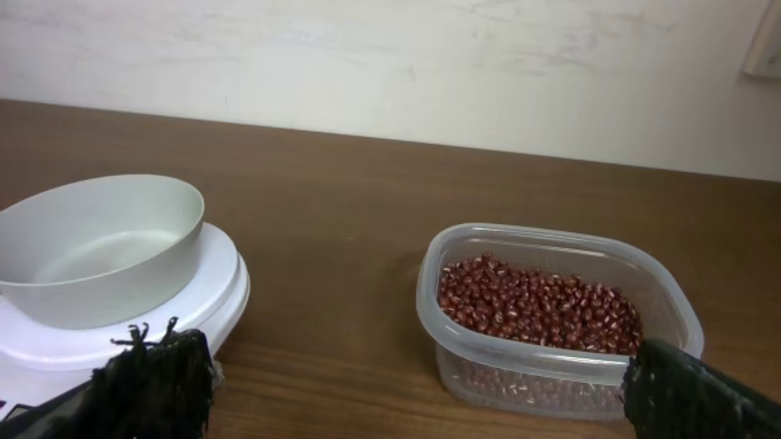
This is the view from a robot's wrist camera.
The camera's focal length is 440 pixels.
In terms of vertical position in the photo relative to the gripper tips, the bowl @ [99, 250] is further up.
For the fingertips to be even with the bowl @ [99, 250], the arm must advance 19 cm.
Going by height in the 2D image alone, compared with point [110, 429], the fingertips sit higher.
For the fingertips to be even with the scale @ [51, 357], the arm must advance 11 cm.
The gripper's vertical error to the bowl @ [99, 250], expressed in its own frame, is 9 cm down.
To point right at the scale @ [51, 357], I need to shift 21 cm left and 11 cm down.
